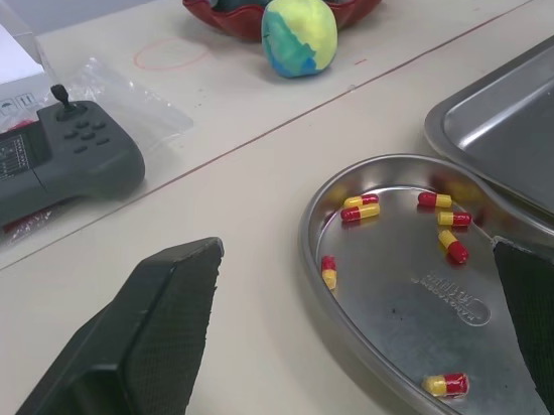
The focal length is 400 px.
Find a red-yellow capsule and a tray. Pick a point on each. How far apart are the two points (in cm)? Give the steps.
Red-yellow capsule: pixel (353, 214), depth ≈ 22.9 cm
Tray: pixel (417, 316), depth ≈ 18.5 cm
Offset across the image ≈ 5.5 cm
Depth offset = 22.9 - 18.5 = 4.4 cm
Total distance = sqrt(offset across the image^2 + depth offset^2) = sqrt(5.5^2 + 4.4^2) = 7.0 cm
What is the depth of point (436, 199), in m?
0.232
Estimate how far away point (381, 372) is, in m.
0.149
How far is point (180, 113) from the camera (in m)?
0.326
